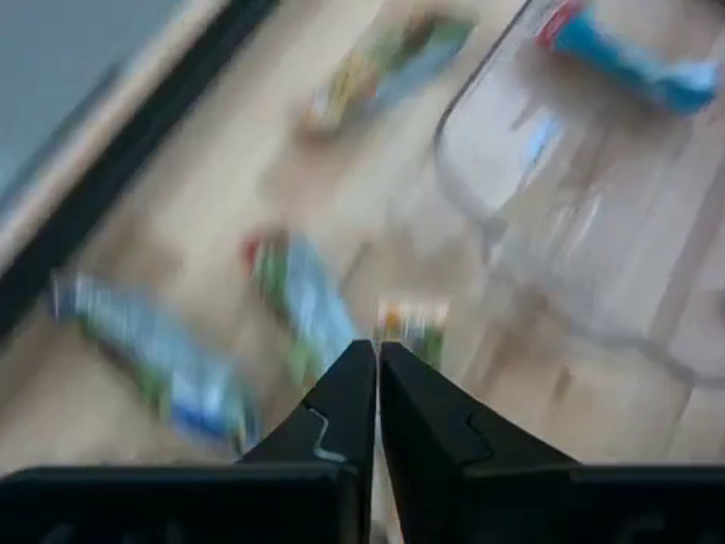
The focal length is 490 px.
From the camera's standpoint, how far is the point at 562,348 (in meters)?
0.313

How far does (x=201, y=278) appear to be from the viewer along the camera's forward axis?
26.5 centimetres

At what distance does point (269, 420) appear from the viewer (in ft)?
0.858

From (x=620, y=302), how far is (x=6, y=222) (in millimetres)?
366

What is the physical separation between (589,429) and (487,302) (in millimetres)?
100

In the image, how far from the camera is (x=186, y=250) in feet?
0.873

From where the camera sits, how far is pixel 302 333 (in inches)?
10.08

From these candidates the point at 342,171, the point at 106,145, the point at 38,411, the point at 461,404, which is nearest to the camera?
the point at 461,404

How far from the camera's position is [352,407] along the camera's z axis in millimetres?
73

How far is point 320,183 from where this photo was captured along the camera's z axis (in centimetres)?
29.3

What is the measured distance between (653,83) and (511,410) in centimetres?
23.7

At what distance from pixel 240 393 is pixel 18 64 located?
8.74 inches

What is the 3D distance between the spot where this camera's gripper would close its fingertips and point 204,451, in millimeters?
178

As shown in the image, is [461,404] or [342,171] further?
[342,171]

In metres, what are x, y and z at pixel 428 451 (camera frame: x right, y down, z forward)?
(0.009, 0.026, 0.070)

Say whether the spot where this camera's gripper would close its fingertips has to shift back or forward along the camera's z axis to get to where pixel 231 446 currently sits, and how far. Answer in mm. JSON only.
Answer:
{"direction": "forward", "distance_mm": 135}

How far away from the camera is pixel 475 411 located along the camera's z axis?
0.073 m

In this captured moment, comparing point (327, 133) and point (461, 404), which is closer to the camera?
point (461, 404)

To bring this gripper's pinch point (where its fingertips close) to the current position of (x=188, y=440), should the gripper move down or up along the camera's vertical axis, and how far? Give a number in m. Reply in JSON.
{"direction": "down", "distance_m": 0.067}

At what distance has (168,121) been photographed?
270 millimetres

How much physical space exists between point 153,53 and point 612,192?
1.010 feet

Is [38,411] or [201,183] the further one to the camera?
[201,183]

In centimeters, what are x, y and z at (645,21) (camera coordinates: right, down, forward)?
(21.1, -18.7, 37.9)

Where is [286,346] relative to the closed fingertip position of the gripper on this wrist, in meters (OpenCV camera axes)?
(-0.046, 0.022, 0.161)

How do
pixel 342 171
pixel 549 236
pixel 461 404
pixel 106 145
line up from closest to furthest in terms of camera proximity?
pixel 461 404 < pixel 106 145 < pixel 342 171 < pixel 549 236

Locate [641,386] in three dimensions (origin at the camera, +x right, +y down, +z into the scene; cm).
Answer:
(17.7, 7.3, 32.1)

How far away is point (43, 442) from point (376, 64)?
0.895 feet
